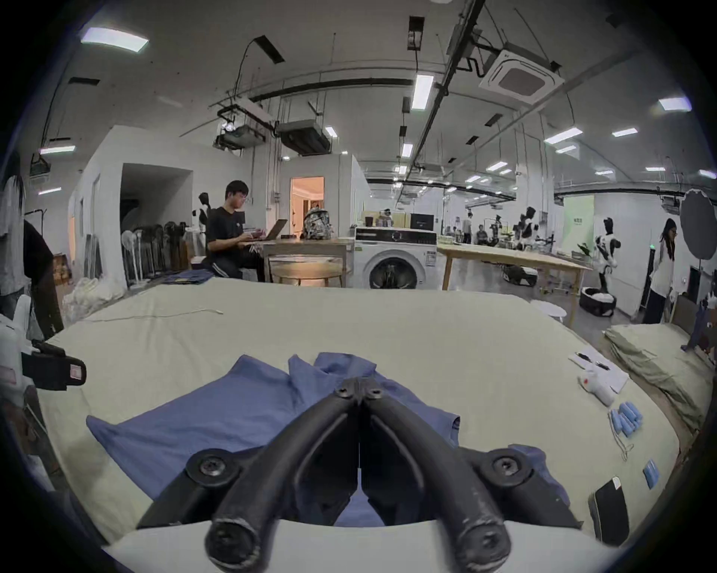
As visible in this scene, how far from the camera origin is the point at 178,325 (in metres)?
0.51

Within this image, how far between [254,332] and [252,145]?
21.999ft

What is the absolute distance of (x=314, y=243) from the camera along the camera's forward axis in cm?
156.8

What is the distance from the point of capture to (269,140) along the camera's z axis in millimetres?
4962

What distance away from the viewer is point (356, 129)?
22.476 feet

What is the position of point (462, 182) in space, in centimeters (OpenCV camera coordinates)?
(419.6, -419.8, 725.4)

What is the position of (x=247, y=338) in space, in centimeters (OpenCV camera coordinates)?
(-30.1, 14.2, 51.6)

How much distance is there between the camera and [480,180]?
680.9 centimetres

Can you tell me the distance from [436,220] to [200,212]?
752.5 cm

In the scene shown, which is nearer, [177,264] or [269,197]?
[177,264]

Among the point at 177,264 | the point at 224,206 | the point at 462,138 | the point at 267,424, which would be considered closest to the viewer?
the point at 267,424

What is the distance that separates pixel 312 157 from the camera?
5677mm

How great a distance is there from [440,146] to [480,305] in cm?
906.1

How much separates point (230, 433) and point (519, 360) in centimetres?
64.8

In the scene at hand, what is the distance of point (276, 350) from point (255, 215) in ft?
20.73

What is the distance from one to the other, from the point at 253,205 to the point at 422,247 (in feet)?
19.34

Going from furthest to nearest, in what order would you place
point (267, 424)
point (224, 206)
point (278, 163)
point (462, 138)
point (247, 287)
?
point (462, 138) > point (278, 163) > point (224, 206) > point (247, 287) > point (267, 424)

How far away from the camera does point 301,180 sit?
6.09 metres

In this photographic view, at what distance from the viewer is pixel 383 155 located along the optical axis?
7.40 meters

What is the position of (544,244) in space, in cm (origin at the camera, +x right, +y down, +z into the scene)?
(358.5, -81.4, 301.5)

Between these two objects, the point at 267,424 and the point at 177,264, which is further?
the point at 177,264

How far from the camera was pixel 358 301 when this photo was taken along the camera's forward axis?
2.737 ft

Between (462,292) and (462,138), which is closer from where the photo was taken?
(462,292)
